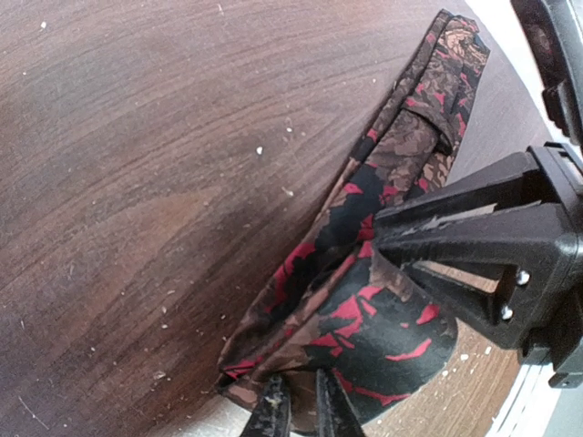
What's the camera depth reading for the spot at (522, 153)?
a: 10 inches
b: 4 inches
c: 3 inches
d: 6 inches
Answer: b
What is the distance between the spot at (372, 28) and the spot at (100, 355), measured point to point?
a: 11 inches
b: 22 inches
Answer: a
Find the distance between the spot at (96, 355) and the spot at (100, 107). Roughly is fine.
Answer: 4 inches
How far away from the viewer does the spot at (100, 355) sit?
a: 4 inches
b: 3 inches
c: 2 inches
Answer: a
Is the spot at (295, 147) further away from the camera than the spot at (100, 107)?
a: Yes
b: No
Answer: a
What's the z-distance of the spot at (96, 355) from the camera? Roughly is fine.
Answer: 4 inches
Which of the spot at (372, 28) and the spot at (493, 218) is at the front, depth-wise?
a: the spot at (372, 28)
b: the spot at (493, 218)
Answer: b
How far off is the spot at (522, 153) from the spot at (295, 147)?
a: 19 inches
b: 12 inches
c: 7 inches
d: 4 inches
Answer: d
